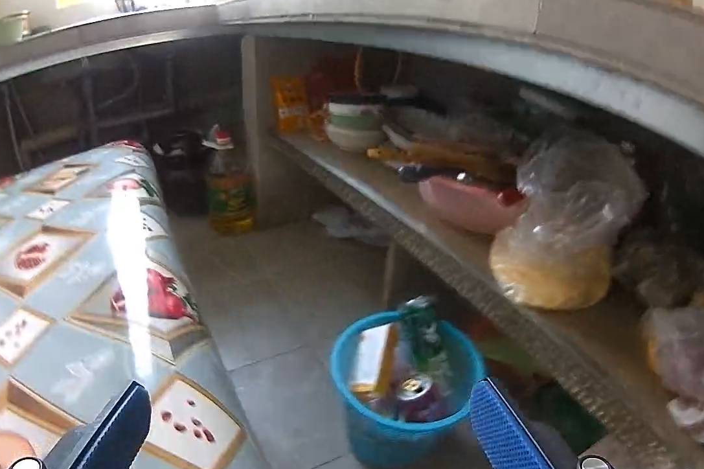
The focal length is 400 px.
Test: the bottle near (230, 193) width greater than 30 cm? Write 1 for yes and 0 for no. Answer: 0
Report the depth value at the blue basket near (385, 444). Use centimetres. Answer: 58.3 cm
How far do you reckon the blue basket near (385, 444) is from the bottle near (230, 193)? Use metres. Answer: 0.931 m
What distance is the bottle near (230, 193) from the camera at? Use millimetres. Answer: 1247 mm
